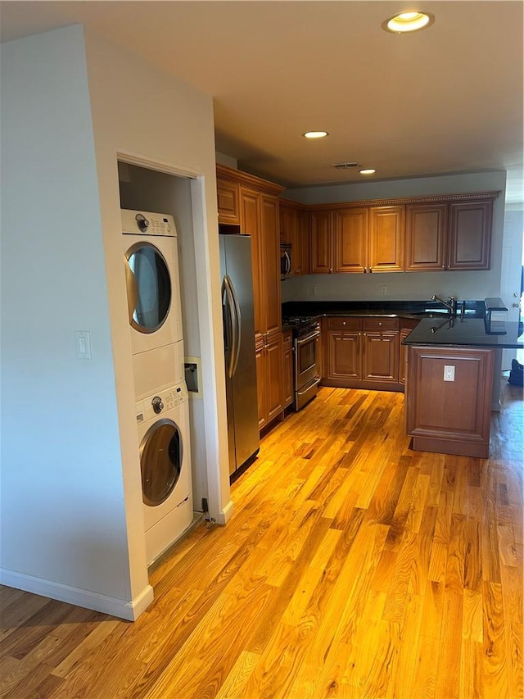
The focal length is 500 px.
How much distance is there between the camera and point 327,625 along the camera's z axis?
220cm

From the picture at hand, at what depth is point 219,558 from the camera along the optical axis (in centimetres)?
272

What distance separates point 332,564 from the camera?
8.69ft

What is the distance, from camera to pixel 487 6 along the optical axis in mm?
1788

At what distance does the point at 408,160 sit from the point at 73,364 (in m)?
3.82

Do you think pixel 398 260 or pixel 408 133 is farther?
pixel 398 260

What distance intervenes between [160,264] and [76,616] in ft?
5.69

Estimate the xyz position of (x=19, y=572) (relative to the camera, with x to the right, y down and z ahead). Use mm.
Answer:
(-1215, 1115, 2488)

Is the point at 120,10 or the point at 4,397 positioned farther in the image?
the point at 4,397

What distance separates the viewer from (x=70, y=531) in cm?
232

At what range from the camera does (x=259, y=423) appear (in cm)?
423

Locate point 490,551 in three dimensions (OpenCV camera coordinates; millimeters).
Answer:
(1251, 1101, 2717)

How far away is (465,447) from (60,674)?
10.6ft

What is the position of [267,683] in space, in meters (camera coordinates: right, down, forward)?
(0.02, 1.28, 1.91)

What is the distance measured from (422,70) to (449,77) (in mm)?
199

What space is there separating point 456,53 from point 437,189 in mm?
3972

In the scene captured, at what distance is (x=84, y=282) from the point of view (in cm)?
206

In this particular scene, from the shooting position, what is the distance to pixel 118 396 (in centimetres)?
212

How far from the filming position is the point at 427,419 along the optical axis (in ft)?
13.4

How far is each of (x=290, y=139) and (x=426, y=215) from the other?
2629 mm

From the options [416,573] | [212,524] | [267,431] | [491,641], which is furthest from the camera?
[267,431]

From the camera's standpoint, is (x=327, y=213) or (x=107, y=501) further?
(x=327, y=213)

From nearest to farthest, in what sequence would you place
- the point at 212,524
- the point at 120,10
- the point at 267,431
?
the point at 120,10 → the point at 212,524 → the point at 267,431
